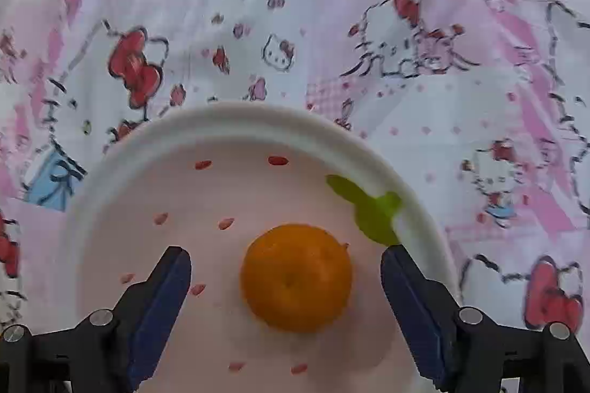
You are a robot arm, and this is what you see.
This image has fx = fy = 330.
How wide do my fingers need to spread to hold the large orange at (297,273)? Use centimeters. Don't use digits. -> four centimetres
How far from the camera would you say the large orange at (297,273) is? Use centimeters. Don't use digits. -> twelve centimetres
